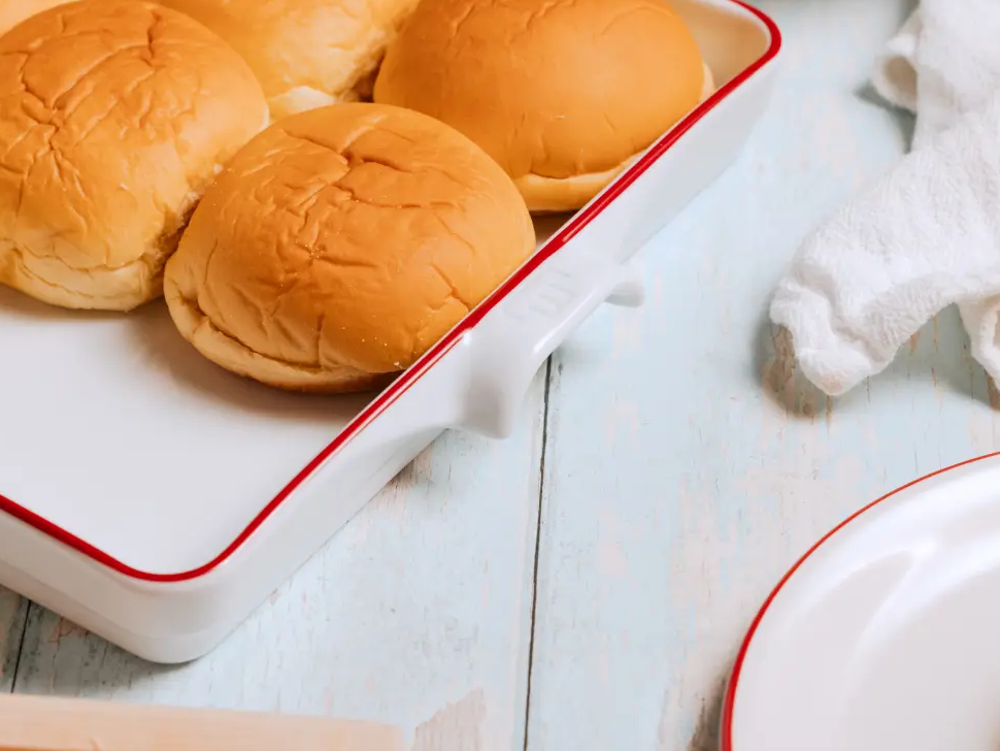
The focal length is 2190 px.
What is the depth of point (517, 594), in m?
0.588
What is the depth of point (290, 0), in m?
0.664
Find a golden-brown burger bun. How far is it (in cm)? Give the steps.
Location: (342, 249)
Edges: (175, 316), (509, 182)
Size in the image = √((509 - 175)² + (316 - 182)²) = 360 px
Physical size ≈ 9.8 cm
Depth = focal length · physical size / size in the image = 2190 · 9.8 / 360 = 59.6 cm
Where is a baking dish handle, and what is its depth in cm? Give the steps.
Location: (535, 331)
Edges: (461, 425), (602, 260)
Size in the image = √((602 - 461)² + (425 - 260)²) = 217 px
Physical size ≈ 5.8 cm
Depth = focal length · physical size / size in the image = 2190 · 5.8 / 217 = 58.5 cm
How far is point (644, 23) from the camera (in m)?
0.657
